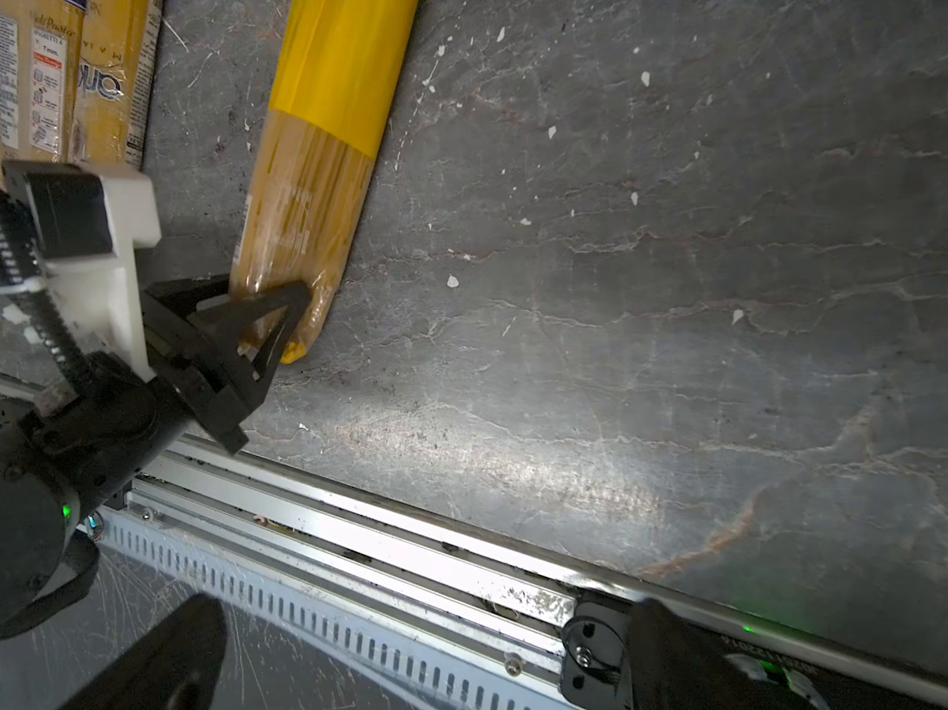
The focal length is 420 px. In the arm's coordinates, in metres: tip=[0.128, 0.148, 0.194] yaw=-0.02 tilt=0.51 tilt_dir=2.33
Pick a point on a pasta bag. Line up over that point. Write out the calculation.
Pasta bag: at (345, 37)
Where the gripper would land: (531, 427)
Offset right in the picture ≈ -0.100 m
Offset up in the picture ≈ 0.211 m
Picture right, in the arm's axes = (cos(yaw), sin(yaw)) = (cos(-0.02), sin(-0.02)) = (1.000, -0.020)
Picture up, in the arm's axes = (-sin(yaw), cos(yaw)) = (0.020, 1.000)
Move = offset right * picture right + offset up * picture up = -0.100 * (1.000, -0.020) + 0.211 * (0.020, 1.000) = (-0.096, 0.213) m
Target = tip + move = (0.128, 0.148) + (-0.096, 0.213) = (0.032, 0.361) m
Distance to move = sqrt((-0.096)^2 + 0.213^2) = 0.234 m
Lined up already (within 0.02 m)? 0.234 >= 0.02, so no
